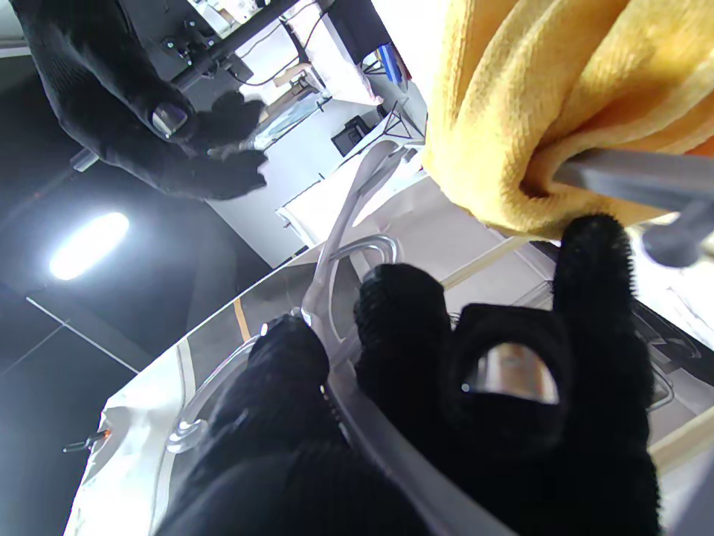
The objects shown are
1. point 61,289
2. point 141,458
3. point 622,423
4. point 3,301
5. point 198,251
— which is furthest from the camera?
point 198,251

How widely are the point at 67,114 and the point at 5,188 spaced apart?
3602mm

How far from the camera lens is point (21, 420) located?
2.818m

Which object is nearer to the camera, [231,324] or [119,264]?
[231,324]

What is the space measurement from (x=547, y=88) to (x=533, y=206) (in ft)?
0.100

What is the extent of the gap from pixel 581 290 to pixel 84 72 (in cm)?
26.0

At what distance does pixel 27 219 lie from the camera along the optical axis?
10.187 feet

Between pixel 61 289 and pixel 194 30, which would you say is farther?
pixel 61 289

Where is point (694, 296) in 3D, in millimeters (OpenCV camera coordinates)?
(343, 29, 382)

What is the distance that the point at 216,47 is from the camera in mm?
1056

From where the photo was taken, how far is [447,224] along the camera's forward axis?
0.876 meters

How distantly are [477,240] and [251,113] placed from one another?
0.628 m

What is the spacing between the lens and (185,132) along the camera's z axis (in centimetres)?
22.7

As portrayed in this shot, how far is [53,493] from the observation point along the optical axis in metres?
2.775

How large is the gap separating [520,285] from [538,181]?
0.613 meters

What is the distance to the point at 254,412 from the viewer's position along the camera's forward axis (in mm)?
89

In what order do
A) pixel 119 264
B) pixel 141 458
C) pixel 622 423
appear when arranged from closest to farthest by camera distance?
1. pixel 622 423
2. pixel 141 458
3. pixel 119 264

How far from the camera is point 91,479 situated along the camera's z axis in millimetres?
936

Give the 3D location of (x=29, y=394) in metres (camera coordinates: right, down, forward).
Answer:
(-2.216, 0.860, 2.902)

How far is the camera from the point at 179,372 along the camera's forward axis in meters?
1.036

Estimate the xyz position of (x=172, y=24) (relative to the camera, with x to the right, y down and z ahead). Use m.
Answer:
(-0.442, -0.587, 1.043)

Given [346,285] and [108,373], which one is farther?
[108,373]

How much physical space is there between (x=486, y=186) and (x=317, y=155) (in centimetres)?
420.5
